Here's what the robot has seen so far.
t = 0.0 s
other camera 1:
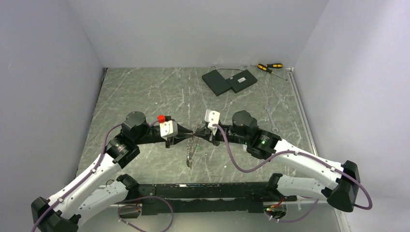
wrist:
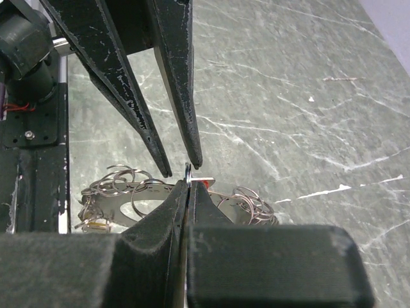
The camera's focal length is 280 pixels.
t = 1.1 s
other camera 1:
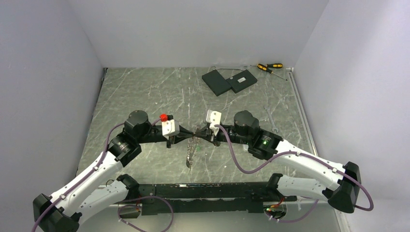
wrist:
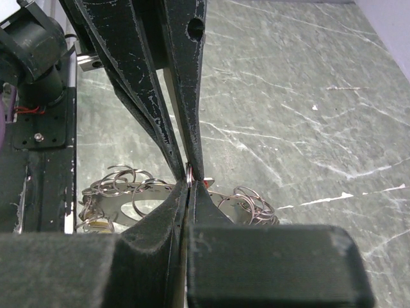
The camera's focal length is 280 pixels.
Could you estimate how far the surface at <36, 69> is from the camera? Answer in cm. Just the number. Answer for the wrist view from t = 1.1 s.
34.0
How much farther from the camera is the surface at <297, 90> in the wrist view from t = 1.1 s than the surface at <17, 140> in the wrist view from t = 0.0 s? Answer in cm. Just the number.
16.5
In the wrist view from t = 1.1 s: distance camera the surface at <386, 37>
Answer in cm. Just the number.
67.9
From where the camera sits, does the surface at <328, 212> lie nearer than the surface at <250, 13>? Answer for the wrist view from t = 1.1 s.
yes
